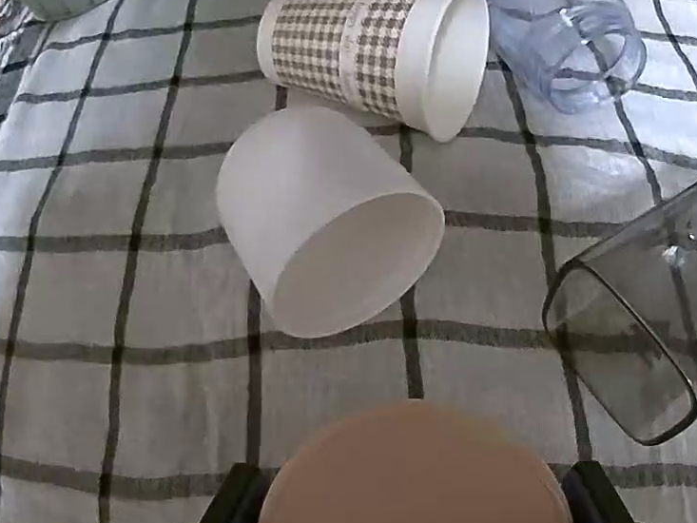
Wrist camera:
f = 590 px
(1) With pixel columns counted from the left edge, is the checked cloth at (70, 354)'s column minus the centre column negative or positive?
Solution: Negative.
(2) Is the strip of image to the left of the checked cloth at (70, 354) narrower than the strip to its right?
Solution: Yes.
